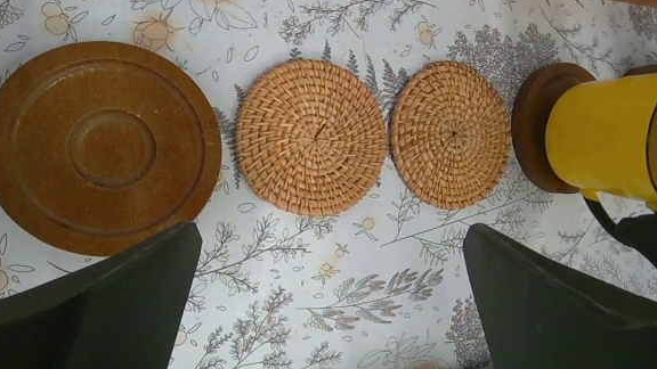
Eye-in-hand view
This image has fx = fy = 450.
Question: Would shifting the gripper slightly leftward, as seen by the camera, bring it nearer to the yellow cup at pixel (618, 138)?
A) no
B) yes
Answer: A) no

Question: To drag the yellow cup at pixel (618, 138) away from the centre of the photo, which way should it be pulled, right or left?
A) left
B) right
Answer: B) right

